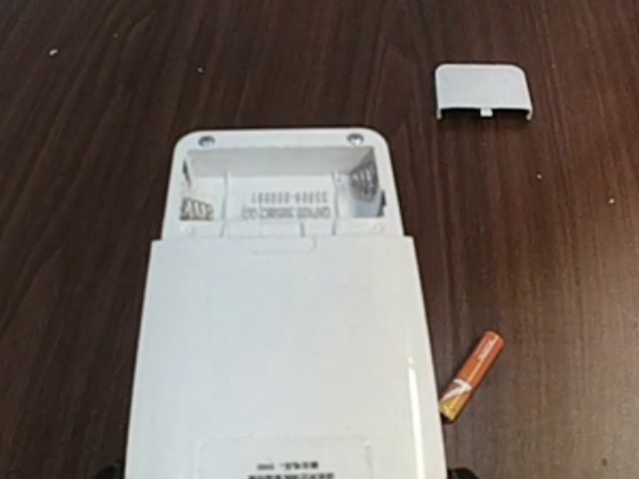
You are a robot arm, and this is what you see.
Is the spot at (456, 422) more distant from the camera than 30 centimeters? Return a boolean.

false

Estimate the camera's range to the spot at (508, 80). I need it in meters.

The camera is 0.310 meters from the spot at (508, 80).

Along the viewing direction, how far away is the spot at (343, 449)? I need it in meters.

It's about 0.090 meters away.

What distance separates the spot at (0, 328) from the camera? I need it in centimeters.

Close to 27.8 centimeters.

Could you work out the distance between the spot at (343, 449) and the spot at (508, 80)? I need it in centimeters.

It's about 27.5 centimeters.

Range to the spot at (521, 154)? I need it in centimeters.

Depth: 29.7 centimeters.

